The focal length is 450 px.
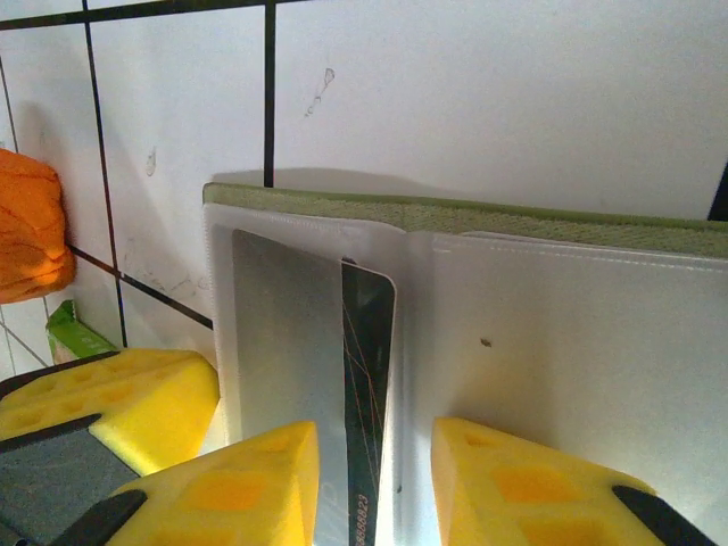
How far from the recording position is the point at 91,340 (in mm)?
216

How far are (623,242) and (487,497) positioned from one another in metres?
0.044

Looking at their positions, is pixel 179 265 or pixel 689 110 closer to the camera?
pixel 689 110

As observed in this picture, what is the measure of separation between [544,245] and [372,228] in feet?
0.108

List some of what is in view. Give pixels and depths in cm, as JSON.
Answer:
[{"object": "dark credit card", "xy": [366, 341], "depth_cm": 9.5}]

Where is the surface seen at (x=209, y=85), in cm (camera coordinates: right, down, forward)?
(-4.5, -5.6, 12.9)

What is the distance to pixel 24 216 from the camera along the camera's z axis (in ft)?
0.642

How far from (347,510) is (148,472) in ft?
0.193

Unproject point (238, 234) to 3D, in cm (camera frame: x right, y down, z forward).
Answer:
(-3.4, -1.2, 12.1)

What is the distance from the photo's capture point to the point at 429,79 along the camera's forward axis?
0.291 ft

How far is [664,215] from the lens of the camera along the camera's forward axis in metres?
0.070

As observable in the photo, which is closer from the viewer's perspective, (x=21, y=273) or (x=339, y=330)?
(x=339, y=330)

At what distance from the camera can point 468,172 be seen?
88 millimetres

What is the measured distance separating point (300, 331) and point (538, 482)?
0.062 meters

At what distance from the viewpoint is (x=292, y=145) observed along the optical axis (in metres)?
0.115

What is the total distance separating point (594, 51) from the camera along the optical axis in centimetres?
7.1

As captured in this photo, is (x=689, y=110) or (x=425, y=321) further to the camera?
(x=425, y=321)

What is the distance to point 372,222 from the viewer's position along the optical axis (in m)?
0.093
